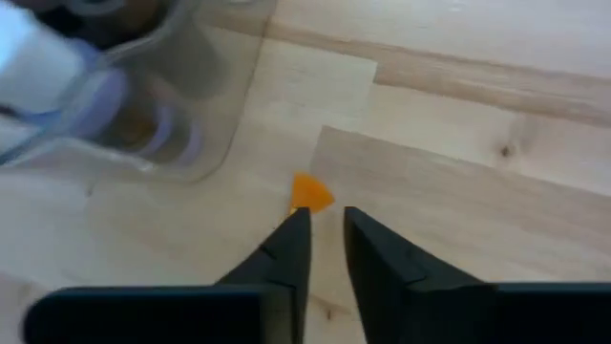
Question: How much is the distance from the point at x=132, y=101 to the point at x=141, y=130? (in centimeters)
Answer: 1.4 cm.

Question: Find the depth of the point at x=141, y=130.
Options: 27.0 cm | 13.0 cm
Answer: 13.0 cm

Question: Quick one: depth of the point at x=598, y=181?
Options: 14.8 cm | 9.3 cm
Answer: 14.8 cm

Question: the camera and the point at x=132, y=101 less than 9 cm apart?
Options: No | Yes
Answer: No

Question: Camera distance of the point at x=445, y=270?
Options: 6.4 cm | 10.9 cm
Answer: 6.4 cm

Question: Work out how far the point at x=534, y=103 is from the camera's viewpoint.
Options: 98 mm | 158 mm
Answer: 158 mm

